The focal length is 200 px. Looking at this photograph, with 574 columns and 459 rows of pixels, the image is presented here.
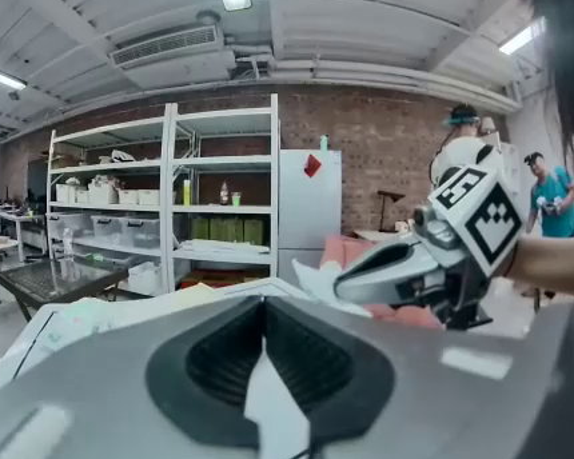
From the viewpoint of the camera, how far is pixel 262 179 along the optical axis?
222.9cm

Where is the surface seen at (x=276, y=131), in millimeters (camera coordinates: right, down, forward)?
(-72, -836, 1591)

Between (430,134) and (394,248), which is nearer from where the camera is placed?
(394,248)

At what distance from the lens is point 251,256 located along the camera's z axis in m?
1.732

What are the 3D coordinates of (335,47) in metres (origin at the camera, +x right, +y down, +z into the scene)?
(0.660, -2.130, 1.821)

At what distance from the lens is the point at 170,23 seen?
3.912 ft

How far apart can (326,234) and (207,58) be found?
85.20 inches

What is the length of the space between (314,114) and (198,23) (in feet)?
5.541

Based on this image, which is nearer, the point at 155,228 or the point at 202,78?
the point at 155,228

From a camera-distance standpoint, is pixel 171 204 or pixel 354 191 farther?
pixel 354 191

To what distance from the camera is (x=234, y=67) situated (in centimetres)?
175.1

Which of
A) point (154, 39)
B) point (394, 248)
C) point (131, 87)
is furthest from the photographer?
point (131, 87)

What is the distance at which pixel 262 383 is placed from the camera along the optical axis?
402mm

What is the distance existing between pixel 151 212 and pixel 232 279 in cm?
119.0

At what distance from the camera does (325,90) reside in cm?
216.5

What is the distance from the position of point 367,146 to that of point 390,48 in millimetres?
1290

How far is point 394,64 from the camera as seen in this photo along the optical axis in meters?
2.073

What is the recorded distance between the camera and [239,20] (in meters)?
1.347

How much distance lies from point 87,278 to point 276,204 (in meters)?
1.418

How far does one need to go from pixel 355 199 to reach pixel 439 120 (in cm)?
173.4

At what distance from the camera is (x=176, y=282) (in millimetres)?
1965

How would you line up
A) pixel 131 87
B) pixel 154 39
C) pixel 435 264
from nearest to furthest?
1. pixel 435 264
2. pixel 154 39
3. pixel 131 87

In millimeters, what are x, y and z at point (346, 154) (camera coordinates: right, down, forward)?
(735, -890, 2304)
